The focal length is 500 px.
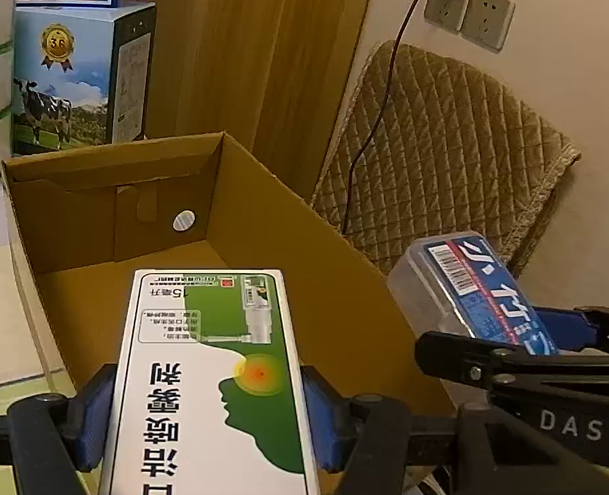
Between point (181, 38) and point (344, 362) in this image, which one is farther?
point (181, 38)

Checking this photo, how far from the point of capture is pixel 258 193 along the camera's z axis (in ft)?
1.423

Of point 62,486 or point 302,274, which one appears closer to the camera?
point 62,486

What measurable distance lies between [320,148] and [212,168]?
2.027ft

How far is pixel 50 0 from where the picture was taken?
1.573 feet

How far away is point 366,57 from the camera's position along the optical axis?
0.925m

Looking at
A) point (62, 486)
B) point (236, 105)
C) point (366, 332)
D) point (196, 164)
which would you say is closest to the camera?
point (62, 486)

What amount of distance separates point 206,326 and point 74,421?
0.056 metres

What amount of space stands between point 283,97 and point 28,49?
51.1cm

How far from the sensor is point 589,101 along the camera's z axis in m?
0.616

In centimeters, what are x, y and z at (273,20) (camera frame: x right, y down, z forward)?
(-4.1, -38.8, 79.3)

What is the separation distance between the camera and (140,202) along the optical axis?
43.9 centimetres

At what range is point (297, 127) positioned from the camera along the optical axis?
0.979 m

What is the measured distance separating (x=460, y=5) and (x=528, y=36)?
0.138 metres

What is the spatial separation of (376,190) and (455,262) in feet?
2.192

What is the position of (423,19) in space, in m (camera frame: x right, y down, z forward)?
(0.226, -0.400, 0.807)

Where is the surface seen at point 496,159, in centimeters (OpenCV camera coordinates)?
(29.1, -12.9, 69.8)

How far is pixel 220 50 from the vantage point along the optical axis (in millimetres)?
767

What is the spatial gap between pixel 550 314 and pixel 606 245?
537 millimetres

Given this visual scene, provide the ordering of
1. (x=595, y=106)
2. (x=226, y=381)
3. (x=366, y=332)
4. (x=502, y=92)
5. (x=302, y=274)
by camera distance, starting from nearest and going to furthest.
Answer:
(x=226, y=381) → (x=366, y=332) → (x=302, y=274) → (x=595, y=106) → (x=502, y=92)

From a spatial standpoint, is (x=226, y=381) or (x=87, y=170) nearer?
(x=226, y=381)

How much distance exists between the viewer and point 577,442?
122 mm

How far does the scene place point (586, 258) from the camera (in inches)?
26.36
